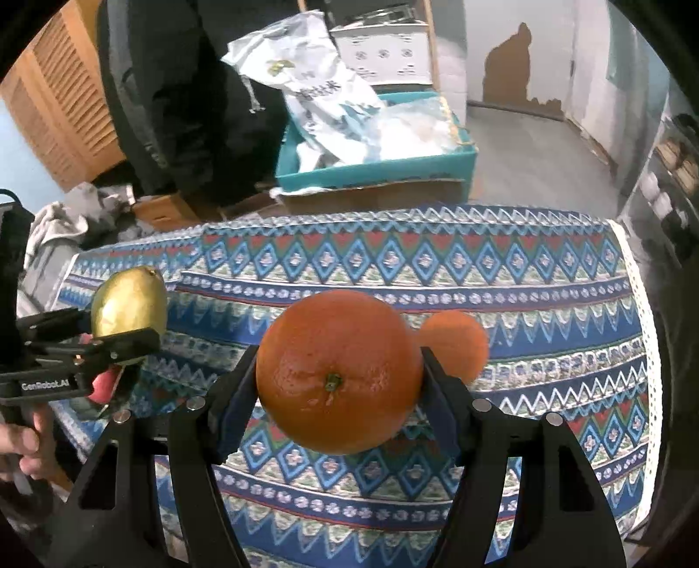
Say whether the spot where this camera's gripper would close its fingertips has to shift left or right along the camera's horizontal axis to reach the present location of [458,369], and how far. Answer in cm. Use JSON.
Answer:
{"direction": "right", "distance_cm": 9.0}

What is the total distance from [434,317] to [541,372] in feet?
0.434

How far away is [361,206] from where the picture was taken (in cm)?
48.1

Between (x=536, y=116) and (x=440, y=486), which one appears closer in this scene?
(x=440, y=486)

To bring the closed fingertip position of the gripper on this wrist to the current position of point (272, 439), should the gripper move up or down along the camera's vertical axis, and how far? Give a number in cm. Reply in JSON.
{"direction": "down", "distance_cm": 11.1}

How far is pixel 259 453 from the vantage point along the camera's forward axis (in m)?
0.211

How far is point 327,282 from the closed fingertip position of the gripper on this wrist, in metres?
0.167

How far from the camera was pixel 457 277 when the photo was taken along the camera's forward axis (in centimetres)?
26.3

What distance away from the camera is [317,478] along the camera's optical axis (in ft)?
0.631

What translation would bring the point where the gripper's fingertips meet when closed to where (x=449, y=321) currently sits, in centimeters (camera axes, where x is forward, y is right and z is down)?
(6.9, 8.6, -0.6)

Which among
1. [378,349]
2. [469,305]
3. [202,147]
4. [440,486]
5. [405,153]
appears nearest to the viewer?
[378,349]

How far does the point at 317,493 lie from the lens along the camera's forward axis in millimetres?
183

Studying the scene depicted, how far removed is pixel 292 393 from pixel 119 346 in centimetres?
13.4

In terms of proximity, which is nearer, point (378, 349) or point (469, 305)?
point (378, 349)

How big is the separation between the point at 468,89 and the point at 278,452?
1.691 m

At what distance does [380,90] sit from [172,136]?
50.0 centimetres

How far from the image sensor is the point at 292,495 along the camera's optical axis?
0.183m

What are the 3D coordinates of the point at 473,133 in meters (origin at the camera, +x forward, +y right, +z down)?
(1.012, 0.635, -0.698)

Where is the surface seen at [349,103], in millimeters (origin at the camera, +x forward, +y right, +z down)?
(448, 22, -354)

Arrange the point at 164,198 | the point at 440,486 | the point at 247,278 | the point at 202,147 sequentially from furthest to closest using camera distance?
1. the point at 164,198
2. the point at 202,147
3. the point at 247,278
4. the point at 440,486

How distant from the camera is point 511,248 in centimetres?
25.5

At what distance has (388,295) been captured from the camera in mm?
272

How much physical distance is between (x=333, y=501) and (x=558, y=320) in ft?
0.920

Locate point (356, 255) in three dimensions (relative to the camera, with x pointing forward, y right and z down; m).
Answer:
(0.288, 0.020, -0.029)

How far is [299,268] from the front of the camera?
304 millimetres

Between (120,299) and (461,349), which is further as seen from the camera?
(461,349)

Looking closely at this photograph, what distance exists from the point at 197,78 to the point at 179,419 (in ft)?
1.986
